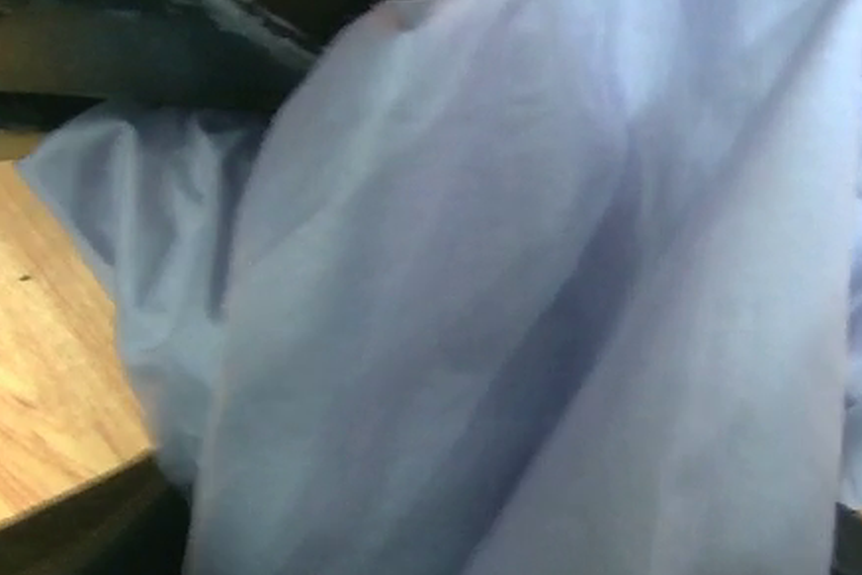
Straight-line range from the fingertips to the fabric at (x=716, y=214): 7.3 centimetres.
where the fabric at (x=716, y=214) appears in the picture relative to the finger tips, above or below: Above.
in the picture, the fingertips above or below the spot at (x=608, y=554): Above.
